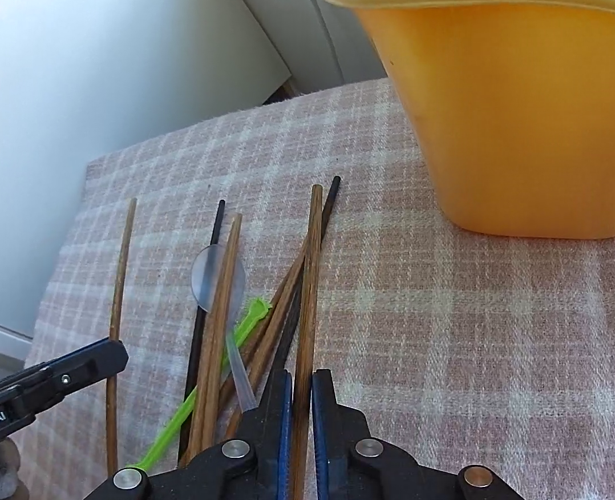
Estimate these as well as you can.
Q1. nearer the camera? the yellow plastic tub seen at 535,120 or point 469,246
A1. The yellow plastic tub seen at 535,120 is closer.

